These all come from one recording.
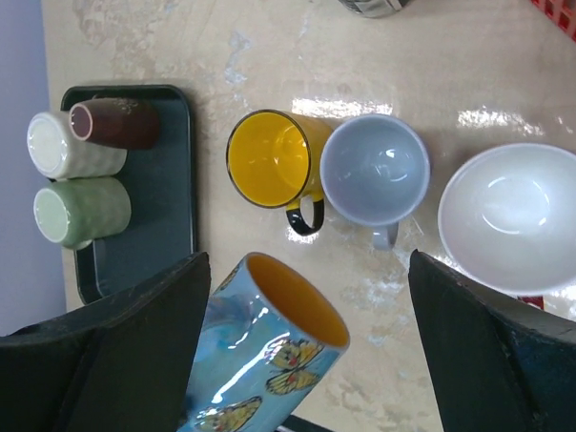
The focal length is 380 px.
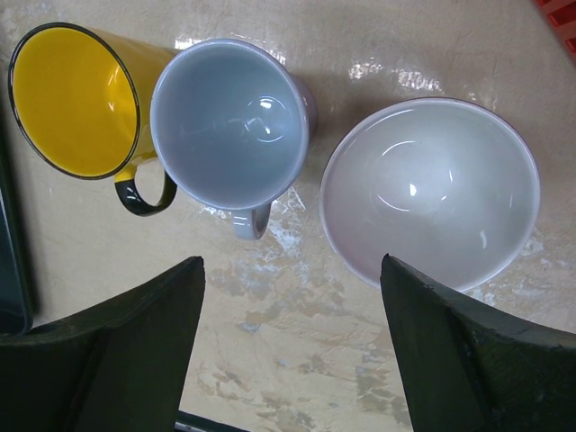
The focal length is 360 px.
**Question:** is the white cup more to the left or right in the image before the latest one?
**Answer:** left

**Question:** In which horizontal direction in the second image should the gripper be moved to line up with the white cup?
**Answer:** right

